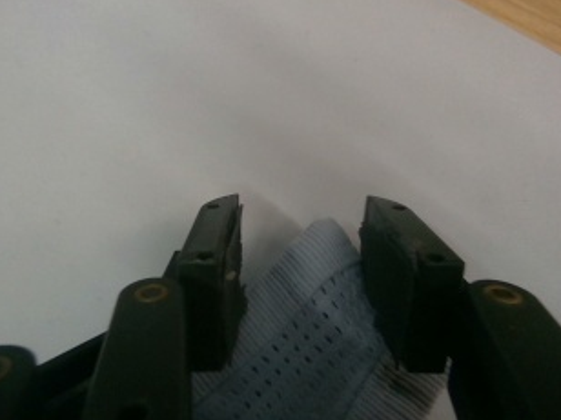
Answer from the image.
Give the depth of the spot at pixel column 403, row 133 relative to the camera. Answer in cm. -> 13.2
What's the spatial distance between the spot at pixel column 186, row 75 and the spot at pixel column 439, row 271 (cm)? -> 10.7
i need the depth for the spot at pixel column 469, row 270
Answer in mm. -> 120
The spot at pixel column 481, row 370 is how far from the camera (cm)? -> 6.0
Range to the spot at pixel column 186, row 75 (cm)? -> 13.6
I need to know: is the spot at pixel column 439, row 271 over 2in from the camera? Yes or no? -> yes
